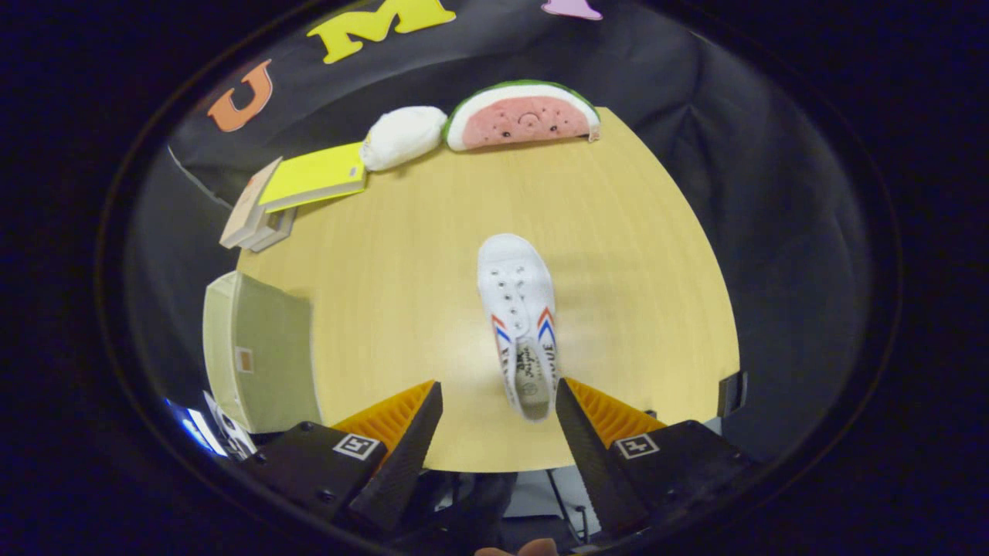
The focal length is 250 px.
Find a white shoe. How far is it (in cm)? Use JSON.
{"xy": [513, 272], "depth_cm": 27.2}
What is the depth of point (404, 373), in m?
0.277
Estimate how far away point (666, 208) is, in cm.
30.5
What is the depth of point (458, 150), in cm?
38.8
